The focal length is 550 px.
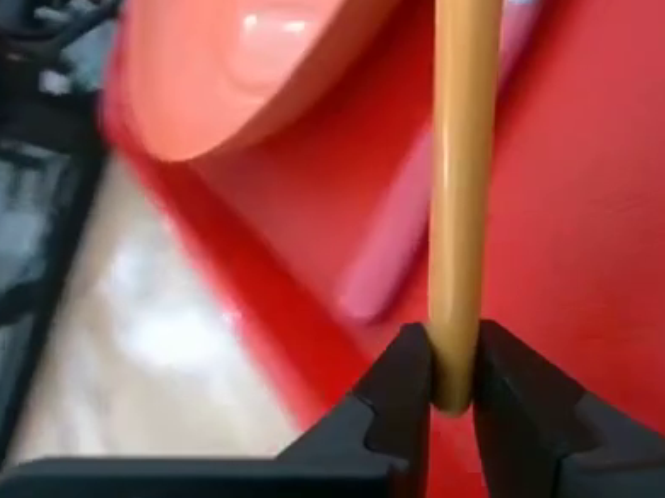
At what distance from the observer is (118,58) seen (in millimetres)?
374

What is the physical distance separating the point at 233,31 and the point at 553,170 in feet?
0.616

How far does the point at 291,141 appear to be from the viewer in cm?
22.0

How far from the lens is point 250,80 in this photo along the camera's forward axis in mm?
243

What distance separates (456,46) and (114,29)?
1.303ft

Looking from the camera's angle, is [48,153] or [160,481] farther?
[48,153]

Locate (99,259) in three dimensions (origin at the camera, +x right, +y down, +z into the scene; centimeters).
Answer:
(-16.2, 0.7, 40.2)

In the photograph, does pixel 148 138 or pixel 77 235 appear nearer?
pixel 148 138

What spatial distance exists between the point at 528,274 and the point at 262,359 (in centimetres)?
8.4

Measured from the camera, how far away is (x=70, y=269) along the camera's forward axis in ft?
1.481

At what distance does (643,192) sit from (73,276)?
1.404 ft

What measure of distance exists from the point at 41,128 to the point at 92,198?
0.197 feet

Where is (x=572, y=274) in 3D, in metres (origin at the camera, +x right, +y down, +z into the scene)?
(0.053, 0.006, 0.116)

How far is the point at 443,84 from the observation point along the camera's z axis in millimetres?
75

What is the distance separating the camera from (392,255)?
0.512 ft

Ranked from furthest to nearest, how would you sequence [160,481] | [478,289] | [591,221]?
[591,221], [478,289], [160,481]

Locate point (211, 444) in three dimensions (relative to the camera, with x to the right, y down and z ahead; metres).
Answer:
(-0.049, 0.081, 0.232)

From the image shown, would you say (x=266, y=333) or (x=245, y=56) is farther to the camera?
(x=245, y=56)

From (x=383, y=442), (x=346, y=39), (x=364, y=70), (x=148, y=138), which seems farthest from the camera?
(x=148, y=138)

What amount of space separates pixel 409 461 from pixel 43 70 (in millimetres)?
428

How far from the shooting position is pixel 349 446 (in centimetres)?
6.0

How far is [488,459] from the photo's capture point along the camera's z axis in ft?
0.267

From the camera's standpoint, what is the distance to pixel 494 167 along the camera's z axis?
13.8 cm
